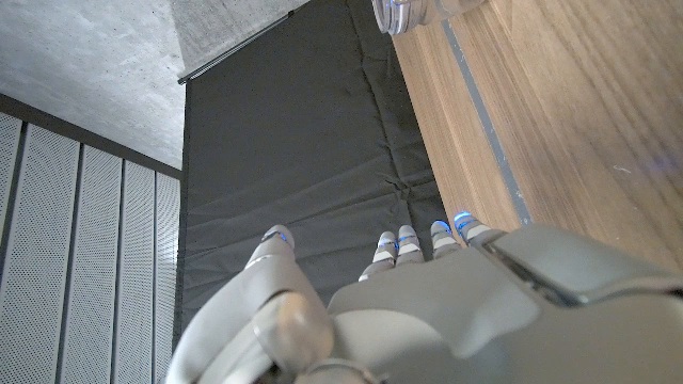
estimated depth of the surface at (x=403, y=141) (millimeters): 627
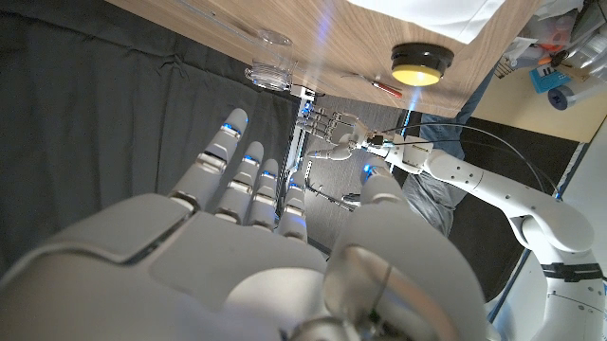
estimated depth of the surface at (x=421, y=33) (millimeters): 272
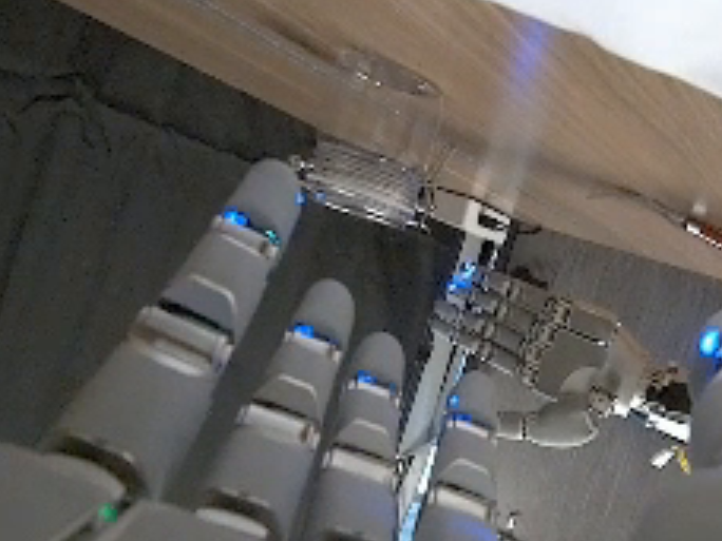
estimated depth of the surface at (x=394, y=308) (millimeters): 1313
